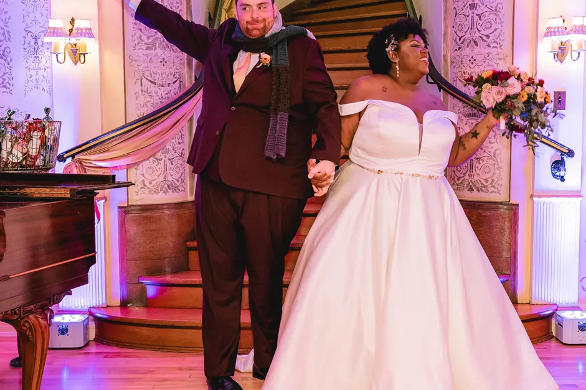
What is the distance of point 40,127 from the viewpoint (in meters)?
3.08

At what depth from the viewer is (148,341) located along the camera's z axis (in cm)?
417

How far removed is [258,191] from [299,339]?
680 millimetres

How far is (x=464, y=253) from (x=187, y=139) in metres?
2.26

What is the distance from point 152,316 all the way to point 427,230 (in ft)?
6.17

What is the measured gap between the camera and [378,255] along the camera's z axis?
317 cm

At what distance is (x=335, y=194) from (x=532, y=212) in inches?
71.1

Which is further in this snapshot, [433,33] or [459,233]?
[433,33]

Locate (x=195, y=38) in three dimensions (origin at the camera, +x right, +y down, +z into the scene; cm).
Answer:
(-47, -76, 342)

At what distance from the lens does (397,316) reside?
306 cm

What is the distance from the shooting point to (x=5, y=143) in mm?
3015

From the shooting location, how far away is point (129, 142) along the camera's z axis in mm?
4275

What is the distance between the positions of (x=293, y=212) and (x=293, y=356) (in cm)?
65

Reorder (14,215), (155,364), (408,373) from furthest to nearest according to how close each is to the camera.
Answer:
(155,364), (408,373), (14,215)

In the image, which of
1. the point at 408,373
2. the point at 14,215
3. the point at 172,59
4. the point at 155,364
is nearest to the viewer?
the point at 14,215

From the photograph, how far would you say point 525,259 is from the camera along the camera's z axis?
15.1ft

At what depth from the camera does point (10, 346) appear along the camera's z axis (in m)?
4.35

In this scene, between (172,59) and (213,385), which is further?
(172,59)

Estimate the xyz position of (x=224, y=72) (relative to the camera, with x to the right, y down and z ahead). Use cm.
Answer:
(-31, -56, 325)

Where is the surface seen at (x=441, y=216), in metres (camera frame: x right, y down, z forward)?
(0.69, 0.10, 3.27)

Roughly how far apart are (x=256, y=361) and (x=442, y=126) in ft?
4.76

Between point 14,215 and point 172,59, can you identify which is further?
point 172,59

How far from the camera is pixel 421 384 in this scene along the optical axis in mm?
2994
